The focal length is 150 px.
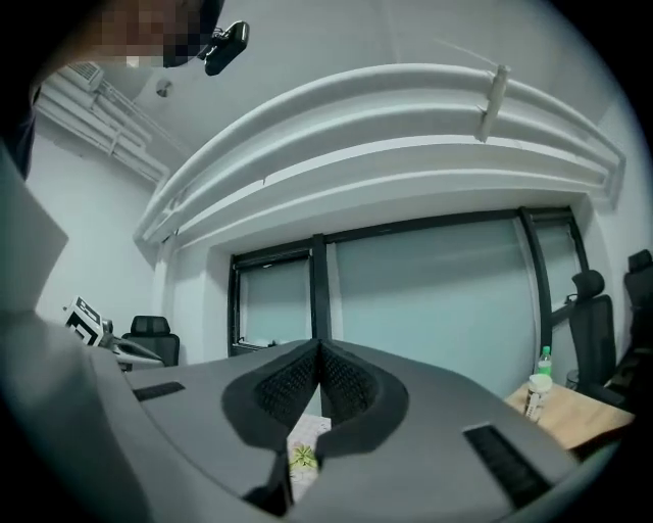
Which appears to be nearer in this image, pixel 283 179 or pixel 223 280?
pixel 283 179

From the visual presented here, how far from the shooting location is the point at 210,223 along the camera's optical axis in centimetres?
115.4

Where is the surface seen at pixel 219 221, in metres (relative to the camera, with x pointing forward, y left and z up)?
(1.137, 0.885, 0.353)

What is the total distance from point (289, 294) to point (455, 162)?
4.710ft

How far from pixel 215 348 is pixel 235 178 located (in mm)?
1298

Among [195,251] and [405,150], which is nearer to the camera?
[405,150]

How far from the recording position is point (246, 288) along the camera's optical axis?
53.08 inches

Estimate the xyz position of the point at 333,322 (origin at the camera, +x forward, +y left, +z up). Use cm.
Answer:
(101.7, -5.9, -40.8)

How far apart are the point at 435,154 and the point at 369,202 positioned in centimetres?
48.2

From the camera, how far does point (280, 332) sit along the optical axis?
3.754ft

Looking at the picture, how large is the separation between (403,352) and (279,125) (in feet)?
4.489

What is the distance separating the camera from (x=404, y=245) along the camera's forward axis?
0.975 m

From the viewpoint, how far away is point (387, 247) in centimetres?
101.2

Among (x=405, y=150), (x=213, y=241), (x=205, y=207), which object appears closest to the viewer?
(x=405, y=150)

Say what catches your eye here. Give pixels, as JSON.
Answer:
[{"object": "plant", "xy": [302, 457]}]

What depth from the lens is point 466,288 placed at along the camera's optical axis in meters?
0.774

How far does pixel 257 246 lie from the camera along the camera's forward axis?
4.106 feet

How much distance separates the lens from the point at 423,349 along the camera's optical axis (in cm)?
78.6
